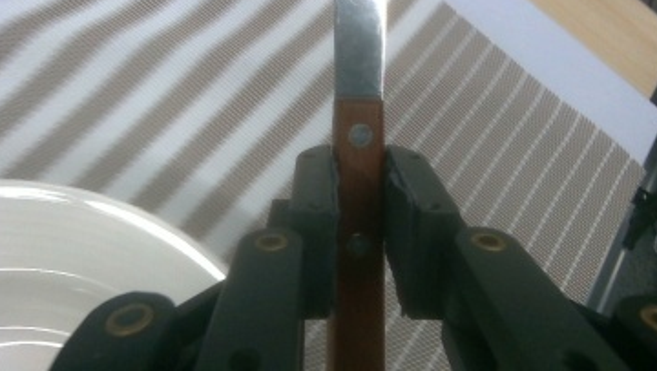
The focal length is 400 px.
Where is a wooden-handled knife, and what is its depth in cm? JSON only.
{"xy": [358, 159], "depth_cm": 9.1}
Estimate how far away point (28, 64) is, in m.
0.177
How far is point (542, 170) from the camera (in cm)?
21.9
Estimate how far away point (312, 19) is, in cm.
21.2
